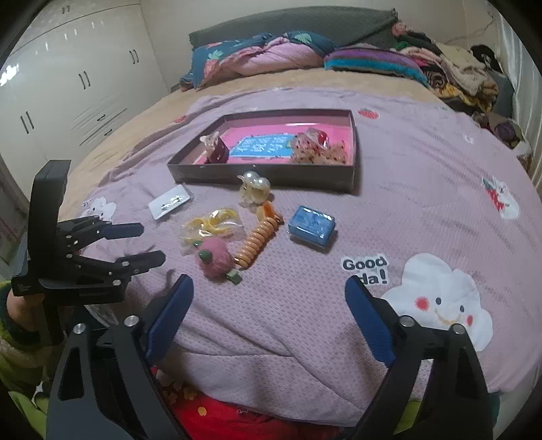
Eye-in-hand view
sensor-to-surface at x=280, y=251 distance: 8.4 inches
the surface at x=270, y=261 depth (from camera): 8.2 inches
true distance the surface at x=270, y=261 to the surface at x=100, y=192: 19.0 inches
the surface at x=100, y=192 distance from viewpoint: 15.6 inches
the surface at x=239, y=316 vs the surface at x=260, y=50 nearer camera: the surface at x=239, y=316
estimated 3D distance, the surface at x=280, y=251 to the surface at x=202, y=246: 3.1 inches
